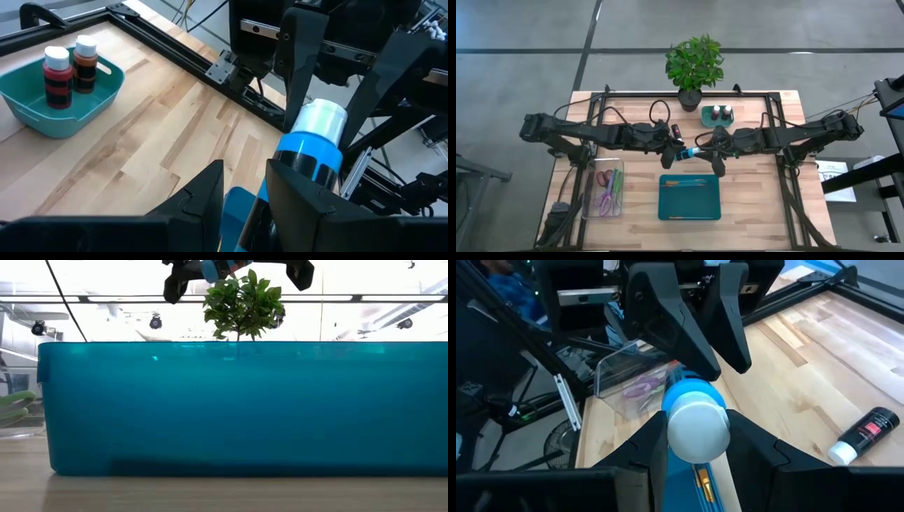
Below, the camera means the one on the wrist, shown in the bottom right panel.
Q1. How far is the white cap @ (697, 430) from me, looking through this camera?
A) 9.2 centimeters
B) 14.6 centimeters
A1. A)

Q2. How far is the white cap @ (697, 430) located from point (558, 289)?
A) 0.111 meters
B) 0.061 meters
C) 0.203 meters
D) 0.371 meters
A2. A)

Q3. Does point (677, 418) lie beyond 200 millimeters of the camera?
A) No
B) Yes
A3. A)

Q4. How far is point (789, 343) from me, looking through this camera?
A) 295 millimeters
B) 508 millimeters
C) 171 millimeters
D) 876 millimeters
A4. B)

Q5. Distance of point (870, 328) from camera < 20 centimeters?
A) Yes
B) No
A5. B)

